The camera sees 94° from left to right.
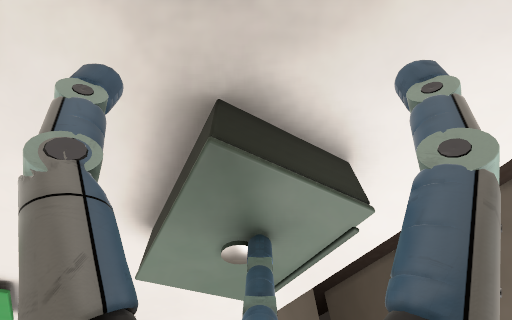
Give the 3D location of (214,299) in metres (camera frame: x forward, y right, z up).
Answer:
(0.397, -0.069, -0.231)

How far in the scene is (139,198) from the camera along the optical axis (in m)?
0.238

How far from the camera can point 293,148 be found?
0.178 metres

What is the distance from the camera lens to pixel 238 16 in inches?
5.62

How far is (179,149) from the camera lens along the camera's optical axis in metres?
0.202

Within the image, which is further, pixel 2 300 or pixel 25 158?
pixel 2 300

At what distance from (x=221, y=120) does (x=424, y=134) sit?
0.358ft

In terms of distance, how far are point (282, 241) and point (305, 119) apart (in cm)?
9.9

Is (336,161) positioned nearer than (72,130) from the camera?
No

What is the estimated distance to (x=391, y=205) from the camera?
0.849 feet

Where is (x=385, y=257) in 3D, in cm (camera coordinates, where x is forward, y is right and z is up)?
(177.3, 96.1, -72.3)

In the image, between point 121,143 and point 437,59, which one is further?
point 121,143

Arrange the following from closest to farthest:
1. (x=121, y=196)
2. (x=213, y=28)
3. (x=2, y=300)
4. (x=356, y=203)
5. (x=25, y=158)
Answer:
(x=25, y=158), (x=213, y=28), (x=356, y=203), (x=121, y=196), (x=2, y=300)

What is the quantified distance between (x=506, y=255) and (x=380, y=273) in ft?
2.427

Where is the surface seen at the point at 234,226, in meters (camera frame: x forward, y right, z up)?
(0.178, -0.016, -0.050)

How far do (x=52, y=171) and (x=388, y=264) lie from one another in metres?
2.097

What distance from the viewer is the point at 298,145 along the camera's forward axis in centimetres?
18.6

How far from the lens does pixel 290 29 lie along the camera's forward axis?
0.486 ft

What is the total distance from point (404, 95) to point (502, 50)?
0.129 meters

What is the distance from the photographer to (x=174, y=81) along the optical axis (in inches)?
6.53

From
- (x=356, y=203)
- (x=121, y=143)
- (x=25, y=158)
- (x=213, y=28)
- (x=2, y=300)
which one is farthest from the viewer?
(x=2, y=300)

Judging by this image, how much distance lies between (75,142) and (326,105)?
15.9cm

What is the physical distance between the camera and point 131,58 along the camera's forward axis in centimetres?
15.6
